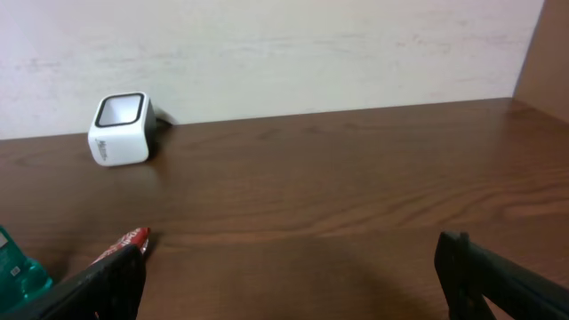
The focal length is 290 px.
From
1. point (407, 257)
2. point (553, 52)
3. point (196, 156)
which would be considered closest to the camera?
point (407, 257)

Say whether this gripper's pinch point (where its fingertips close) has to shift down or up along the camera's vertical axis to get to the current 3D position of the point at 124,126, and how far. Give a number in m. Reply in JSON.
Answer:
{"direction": "up", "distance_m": 0.085}

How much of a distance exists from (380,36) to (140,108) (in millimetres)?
450

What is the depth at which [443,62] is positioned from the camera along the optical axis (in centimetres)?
57.0

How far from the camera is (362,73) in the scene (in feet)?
1.874

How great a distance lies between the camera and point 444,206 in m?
0.342

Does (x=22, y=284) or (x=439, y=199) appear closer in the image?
(x=22, y=284)

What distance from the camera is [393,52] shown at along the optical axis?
0.554 meters

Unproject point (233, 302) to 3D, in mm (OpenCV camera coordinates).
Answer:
(-43, 128, 255)

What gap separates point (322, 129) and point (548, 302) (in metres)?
0.492

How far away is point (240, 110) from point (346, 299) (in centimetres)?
43.3

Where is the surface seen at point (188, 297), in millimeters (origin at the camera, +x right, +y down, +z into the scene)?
(-85, 126, 262)

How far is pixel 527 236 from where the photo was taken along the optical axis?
0.296m

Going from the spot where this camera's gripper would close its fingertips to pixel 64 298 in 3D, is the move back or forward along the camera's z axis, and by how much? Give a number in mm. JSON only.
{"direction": "back", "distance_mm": 31}

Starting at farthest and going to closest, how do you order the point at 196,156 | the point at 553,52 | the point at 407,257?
1. the point at 553,52
2. the point at 196,156
3. the point at 407,257

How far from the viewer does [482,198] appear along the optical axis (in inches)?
13.79

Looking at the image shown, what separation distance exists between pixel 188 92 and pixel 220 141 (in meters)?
0.131

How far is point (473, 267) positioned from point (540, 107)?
0.679 meters

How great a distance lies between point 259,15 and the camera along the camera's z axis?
508mm

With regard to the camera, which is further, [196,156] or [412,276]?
[196,156]

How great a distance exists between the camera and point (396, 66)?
568 millimetres

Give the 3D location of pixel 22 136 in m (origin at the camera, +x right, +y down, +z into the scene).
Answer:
(-0.539, -0.047, 0.594)

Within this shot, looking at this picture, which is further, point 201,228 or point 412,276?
point 201,228

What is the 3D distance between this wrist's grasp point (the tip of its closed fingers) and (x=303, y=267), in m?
0.201

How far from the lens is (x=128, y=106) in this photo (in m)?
0.488

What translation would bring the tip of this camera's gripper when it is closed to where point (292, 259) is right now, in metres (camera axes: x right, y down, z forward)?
(0.011, 0.066, 0.196)

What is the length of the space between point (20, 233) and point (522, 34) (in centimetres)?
87.7
